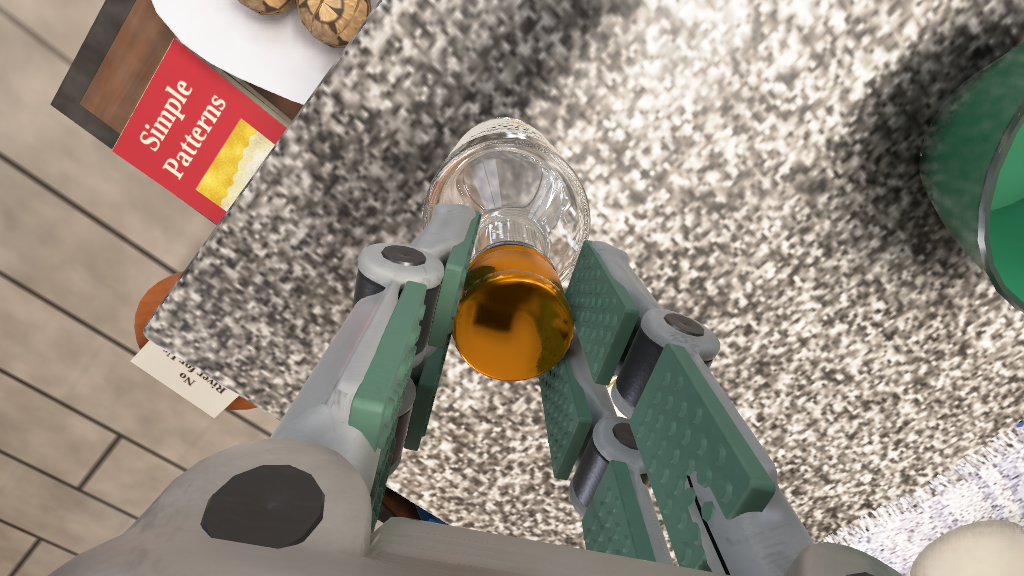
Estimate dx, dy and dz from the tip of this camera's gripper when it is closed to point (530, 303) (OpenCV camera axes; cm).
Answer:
(0.5, -0.7, -0.7)

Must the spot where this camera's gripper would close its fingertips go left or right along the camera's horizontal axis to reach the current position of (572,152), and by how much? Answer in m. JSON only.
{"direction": "right", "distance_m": 0.049}

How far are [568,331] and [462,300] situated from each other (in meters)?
0.030

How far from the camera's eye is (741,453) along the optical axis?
60 millimetres

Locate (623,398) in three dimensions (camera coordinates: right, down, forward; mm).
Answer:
(24, 24, 98)

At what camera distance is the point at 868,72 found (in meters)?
0.354

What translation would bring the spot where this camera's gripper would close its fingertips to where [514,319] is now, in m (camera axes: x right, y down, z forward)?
(0.001, -0.002, -0.005)

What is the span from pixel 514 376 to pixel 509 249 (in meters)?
0.038

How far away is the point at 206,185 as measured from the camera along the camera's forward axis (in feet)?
2.420

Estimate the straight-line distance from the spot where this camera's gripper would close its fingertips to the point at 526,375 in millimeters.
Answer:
15

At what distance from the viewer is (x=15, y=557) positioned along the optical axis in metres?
1.806

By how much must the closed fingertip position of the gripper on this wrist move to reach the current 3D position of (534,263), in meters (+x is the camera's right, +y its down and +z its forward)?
(0.006, -0.018, 0.002)

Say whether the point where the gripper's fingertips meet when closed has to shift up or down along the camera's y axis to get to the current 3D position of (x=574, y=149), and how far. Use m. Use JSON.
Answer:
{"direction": "up", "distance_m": 0.123}

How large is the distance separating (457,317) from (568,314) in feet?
0.098

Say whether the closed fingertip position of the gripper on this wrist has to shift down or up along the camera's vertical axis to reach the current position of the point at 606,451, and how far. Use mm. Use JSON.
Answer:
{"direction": "down", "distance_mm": 25}

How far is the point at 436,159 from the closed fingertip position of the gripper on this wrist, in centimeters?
27.5

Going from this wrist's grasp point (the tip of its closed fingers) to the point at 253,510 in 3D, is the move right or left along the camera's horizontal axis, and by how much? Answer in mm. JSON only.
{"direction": "left", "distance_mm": 20}

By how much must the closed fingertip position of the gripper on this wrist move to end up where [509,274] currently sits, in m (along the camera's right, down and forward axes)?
(-0.001, -0.014, -0.009)

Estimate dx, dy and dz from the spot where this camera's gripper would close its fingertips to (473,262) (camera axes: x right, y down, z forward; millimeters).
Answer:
(-12, -19, 15)

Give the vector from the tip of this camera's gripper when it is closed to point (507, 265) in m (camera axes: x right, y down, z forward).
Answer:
(-0.001, -0.017, -0.003)
